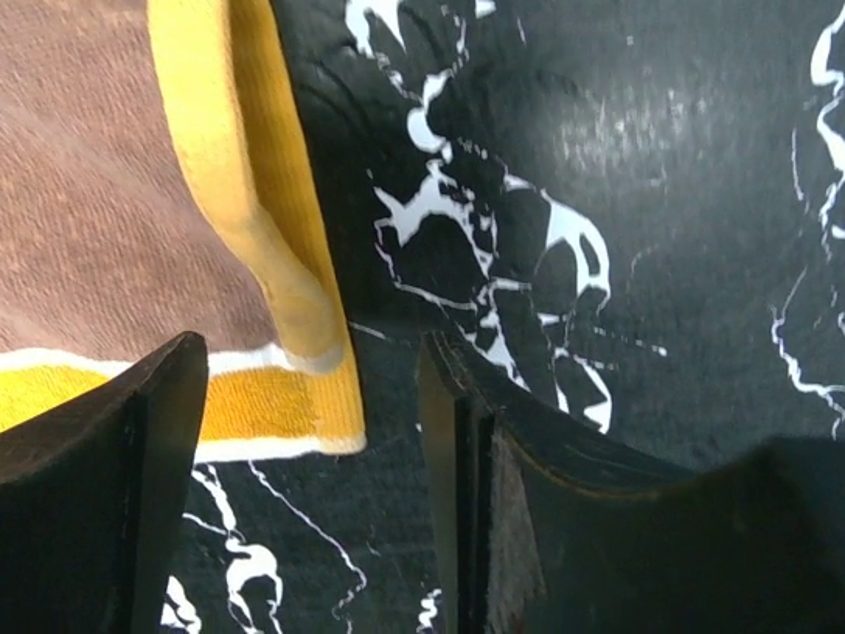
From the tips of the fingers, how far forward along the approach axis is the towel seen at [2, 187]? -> 42 millimetres
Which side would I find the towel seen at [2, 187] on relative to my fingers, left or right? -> left
